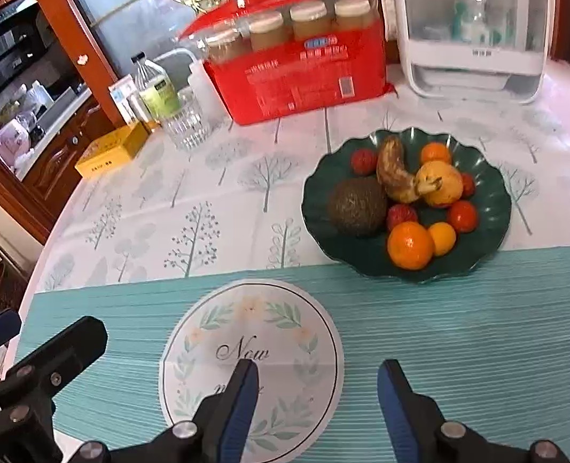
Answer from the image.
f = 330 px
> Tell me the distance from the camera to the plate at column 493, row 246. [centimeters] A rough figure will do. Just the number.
27
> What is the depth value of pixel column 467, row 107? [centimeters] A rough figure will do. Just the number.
47
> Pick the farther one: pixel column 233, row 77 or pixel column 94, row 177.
pixel column 94, row 177
